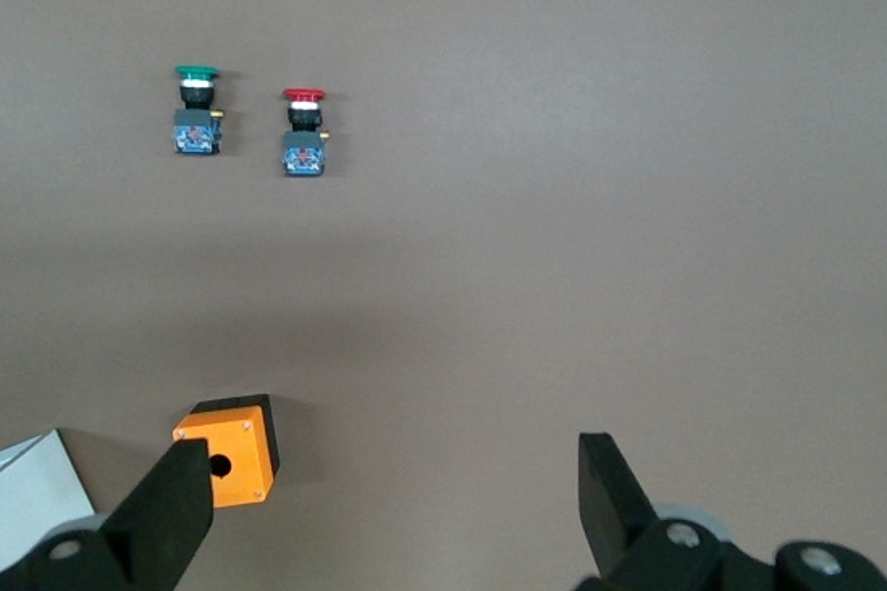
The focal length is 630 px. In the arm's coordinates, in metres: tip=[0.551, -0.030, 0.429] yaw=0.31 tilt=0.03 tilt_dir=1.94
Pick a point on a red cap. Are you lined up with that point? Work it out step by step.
Red cap: at (298, 94)
Going straight down, the gripper lands at: (422, 240)
Offset right in the picture: about -0.108 m
Offset up in the picture: about 0.138 m
Picture right, in the arm's axes = (cos(yaw), sin(yaw)) = (cos(0.31), sin(0.31)) = (0.952, 0.305)
Picture up, in the arm's axes = (-sin(yaw), cos(yaw)) = (-0.305, 0.952)
Move = offset right * picture right + offset up * picture up = -0.108 * (0.952, 0.305) + 0.138 * (-0.305, 0.952) = (-0.145, 0.098) m
Goal = tip + move = (0.551, -0.030) + (-0.145, 0.098) = (0.406, 0.068) m
Length of the move = sqrt((-0.145)^2 + 0.098^2) = 0.175 m
Lined up (within 0.02 m)? 0.175 >= 0.02, so no
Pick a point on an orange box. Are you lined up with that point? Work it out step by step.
Orange box: at (236, 427)
Going straight down, the gripper lands at: (422, 240)
Offset right in the picture: about -0.167 m
Offset up in the picture: about -0.158 m
Picture right, in the arm's axes = (cos(yaw), sin(yaw)) = (cos(0.31), sin(0.31)) = (0.952, 0.305)
Picture up, in the arm's axes = (-sin(yaw), cos(yaw)) = (-0.305, 0.952)
Move = offset right * picture right + offset up * picture up = -0.167 * (0.952, 0.305) + (-0.158) * (-0.305, 0.952) = (-0.111, -0.201) m
Goal = tip + move = (0.551, -0.030) + (-0.111, -0.201) = (0.440, -0.231) m
Length of the move = sqrt((-0.111)^2 + (-0.201)^2) = 0.230 m
Lined up (within 0.02 m)? 0.230 >= 0.02, so no
